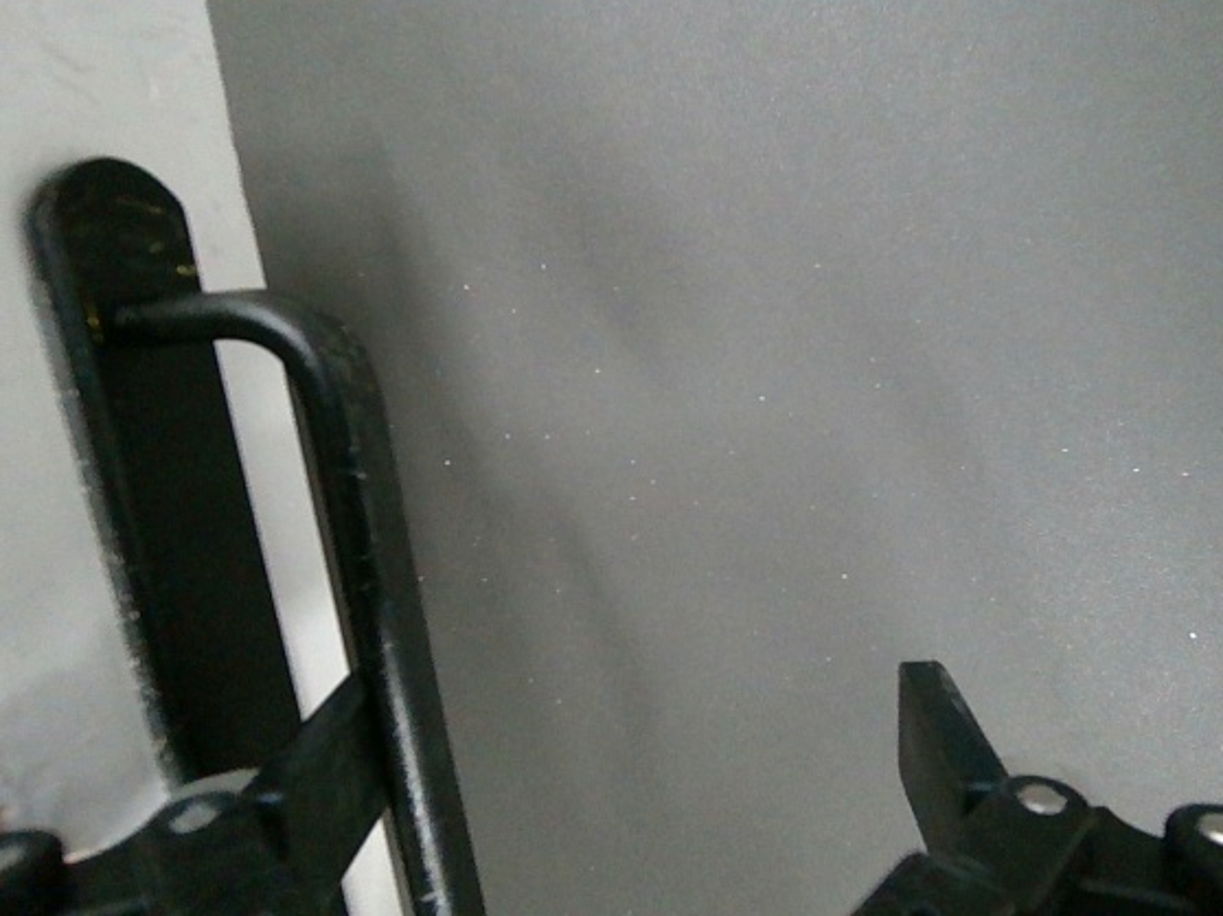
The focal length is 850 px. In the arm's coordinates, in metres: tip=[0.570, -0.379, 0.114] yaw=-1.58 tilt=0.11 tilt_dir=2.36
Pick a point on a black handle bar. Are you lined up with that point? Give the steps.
Black handle bar: pixel (362, 524)
Going straight down, the gripper lands at: (707, 521)
Offset right in the picture ≈ -0.036 m
Offset up in the picture ≈ 0.051 m
Picture right, in the arm's axes = (cos(yaw), sin(yaw)) = (cos(-1.58), sin(-1.58)) = (-0.009, -1.000)
Picture up, in the arm's axes = (-sin(yaw), cos(yaw)) = (1.000, -0.009)
Move = offset right · picture right + offset up · picture up = -0.036 · (-0.009, -1.000) + 0.051 · (1.000, -0.009) = (0.051, 0.036) m
Target = tip + move = (0.570, -0.379) + (0.051, 0.036) = (0.621, -0.343) m
Length of the move = √(0.051² + 0.036²) = 0.062 m
Lined up (within 0.02 m)? 0.062 ≥ 0.02, so no
